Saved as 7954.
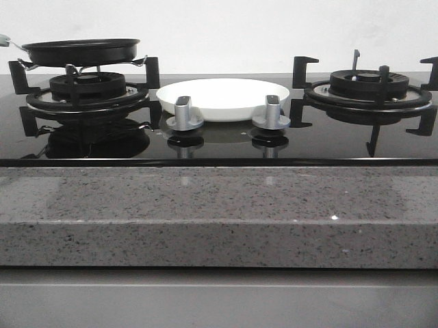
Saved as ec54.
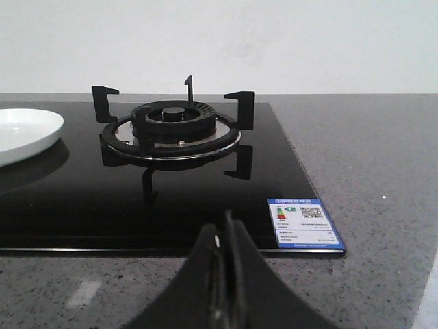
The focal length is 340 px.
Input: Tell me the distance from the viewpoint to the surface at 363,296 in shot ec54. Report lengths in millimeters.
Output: It's 204 mm away.
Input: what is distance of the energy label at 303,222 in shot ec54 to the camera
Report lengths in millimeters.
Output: I'd say 264 mm.
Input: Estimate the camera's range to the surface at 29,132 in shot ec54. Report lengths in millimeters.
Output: 440 mm, roughly.
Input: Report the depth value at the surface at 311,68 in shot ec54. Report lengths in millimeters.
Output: 696 mm.
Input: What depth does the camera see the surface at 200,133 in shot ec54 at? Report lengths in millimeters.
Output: It's 408 mm away.
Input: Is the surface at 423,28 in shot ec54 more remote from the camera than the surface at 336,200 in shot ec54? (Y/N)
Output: Y
